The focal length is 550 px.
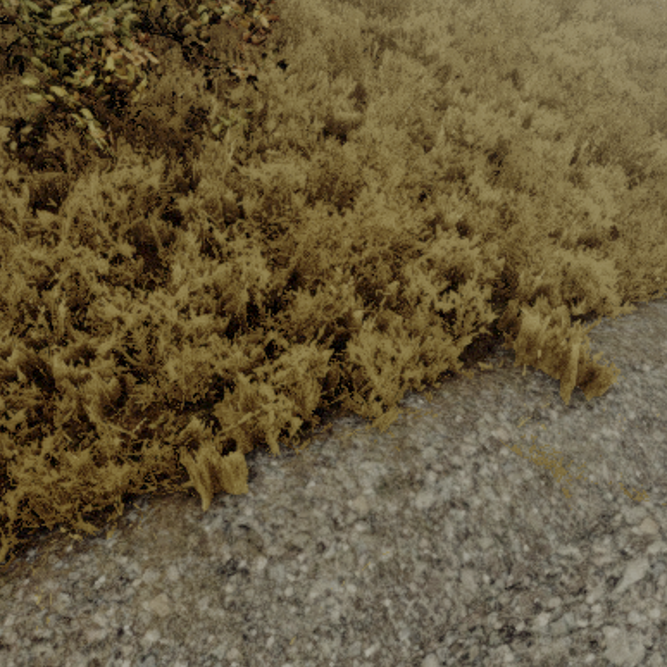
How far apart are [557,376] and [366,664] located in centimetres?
213

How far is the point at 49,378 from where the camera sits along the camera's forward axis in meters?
3.50

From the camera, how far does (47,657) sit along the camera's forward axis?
237 cm

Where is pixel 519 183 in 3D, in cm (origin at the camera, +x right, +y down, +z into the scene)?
(189, -152, 527)

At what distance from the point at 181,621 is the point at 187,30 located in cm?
341

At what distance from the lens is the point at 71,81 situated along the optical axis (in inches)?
137

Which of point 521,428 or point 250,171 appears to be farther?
point 250,171

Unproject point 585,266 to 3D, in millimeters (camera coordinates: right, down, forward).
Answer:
(2144, -578, 4434)

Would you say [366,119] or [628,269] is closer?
[628,269]

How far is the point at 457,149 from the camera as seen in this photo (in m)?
5.29

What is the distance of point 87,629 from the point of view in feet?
8.03

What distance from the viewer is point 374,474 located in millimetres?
3043

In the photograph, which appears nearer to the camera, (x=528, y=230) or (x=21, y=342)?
(x=21, y=342)

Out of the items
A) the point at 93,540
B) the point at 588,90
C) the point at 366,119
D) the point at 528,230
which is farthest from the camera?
the point at 588,90

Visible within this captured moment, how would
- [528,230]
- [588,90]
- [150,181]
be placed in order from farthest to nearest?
[588,90], [528,230], [150,181]

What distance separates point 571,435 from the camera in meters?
3.41

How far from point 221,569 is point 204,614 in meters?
0.19

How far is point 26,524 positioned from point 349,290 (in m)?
2.25

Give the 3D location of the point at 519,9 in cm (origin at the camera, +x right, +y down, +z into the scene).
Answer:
(232, -402, 634)

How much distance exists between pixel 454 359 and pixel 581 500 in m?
1.17

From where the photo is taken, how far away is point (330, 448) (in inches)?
125

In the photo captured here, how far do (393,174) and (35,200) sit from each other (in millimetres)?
2612

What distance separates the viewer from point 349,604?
2653 mm
